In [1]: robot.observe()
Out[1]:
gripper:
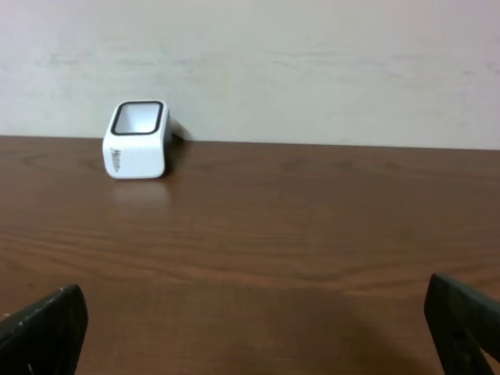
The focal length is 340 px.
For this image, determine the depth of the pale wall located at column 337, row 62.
0.530 m
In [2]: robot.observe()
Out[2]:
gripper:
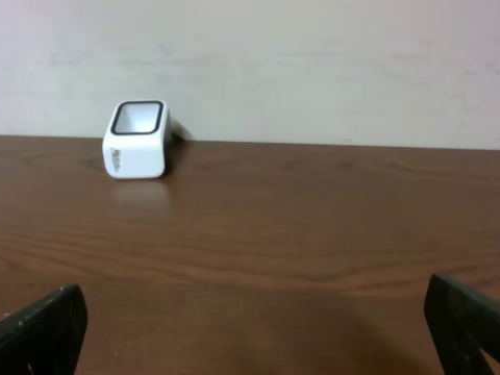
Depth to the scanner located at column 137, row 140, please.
0.469 m
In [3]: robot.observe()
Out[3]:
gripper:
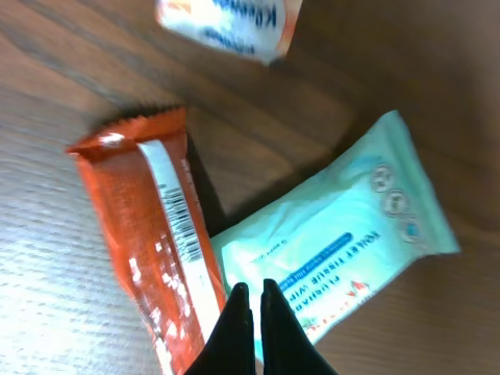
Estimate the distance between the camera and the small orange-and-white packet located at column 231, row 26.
0.125 m
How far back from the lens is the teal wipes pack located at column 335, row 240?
0.166 m
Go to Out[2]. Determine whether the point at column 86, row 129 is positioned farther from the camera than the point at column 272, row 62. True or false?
true
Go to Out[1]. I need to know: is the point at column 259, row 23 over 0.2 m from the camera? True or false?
true
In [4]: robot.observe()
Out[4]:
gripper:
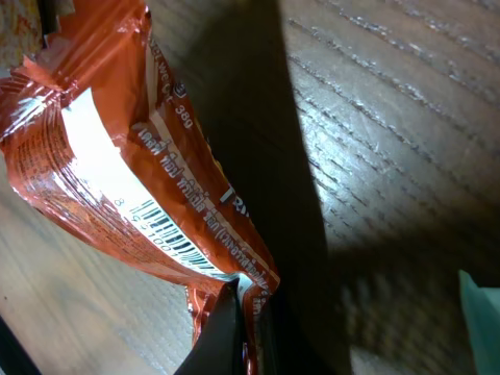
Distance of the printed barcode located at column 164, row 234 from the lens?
0.071 m
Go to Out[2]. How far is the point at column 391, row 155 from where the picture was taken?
0.568 m
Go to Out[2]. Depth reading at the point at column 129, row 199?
0.455 m
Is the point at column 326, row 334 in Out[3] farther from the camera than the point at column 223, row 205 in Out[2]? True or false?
false
